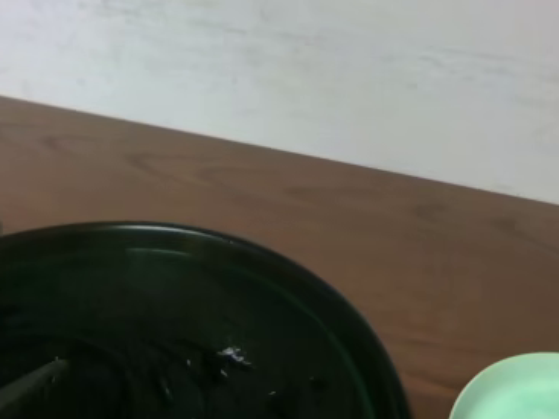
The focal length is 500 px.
Find the depth of the spot at pixel (69, 61). Measure in inches.
Answer: About 26.9 inches
In this picture, how far from the camera is the spot at pixel (259, 211) (inches)?
Answer: About 19.9 inches
i need the depth for the spot at pixel (253, 200)
Measure in inches.
Answer: About 20.7 inches
From the camera, how far is the spot at pixel (413, 355) (inches)?
Answer: About 13.3 inches
